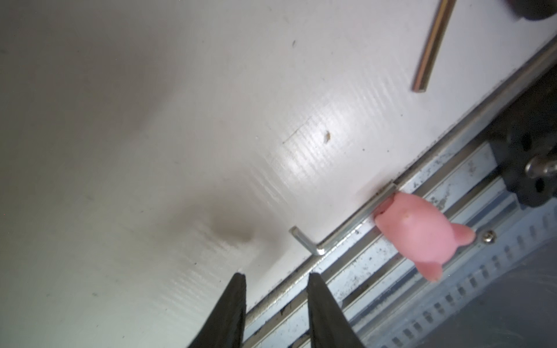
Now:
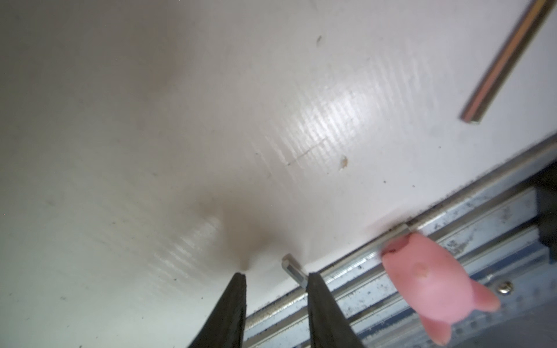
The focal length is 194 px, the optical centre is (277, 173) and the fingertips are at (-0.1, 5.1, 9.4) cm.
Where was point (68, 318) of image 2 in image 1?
[96, 317]
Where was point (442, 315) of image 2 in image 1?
[432, 256]
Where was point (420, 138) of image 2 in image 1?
[384, 110]
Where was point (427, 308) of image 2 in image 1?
[418, 251]
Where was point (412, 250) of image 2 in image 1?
[397, 204]
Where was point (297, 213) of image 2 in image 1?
[296, 185]
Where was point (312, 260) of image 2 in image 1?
[315, 230]
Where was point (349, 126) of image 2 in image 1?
[327, 106]
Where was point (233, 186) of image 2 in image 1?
[240, 168]
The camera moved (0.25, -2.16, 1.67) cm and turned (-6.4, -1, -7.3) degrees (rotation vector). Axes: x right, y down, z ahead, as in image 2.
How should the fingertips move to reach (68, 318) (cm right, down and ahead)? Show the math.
Match in image 1: (96, 317)
Lens distortion: small
Corrected for the turn = (96, 317) rotated by (6.4, 1, 7.3) degrees = (99, 263)
Shift in y = 263 − 318 = -55 px
Pixels from centre = 263 − 173 = 90 px
Depth = (focal length × move down − pixels from centre × move ahead) / shift = (194 × (-2.16) − 90 × 1.67) / (-55) = (-419.04 − 150.3) / (-55) = -569.34 / (-55) = 10.4 cm
Right of the camera ≈ -11.3 cm
Down from the camera ≈ 7.3 cm
Offset = (right, down, depth) − fingertips = (-11.3, 7.3, 10.4) − (-0.1, 5.1, 9.4) = (-11.2, 2.2, 1.0) cm
Would the fingertips close on that exact spot? no
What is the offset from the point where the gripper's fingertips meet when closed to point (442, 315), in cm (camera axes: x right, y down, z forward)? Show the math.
Match in image 1: (432, 256)
Lens distortion: small
Corrected for the turn = (432, 256) rotated by (6.4, 1, 7.3) degrees = (420, 251)
Shift in y = 251 − 315 = -64 px
Pixels from centre = 251 − 173 = 78 px
Depth = (focal length × move down − pixels from centre × move ahead) / shift = (194 × (-2.16) − 78 × 1.67) / (-64) = (-419.04 − 130.26) / (-64) = -549.3 / (-64) = 8.6 cm
Right of the camera ≈ 7.3 cm
Down from the camera ≈ 5.9 cm
Offset = (right, down, depth) − fingertips = (7.3, 5.9, 8.6) − (-0.1, 5.1, 9.4) = (7.4, 0.8, -0.8) cm
Would the fingertips close on that exact spot? no
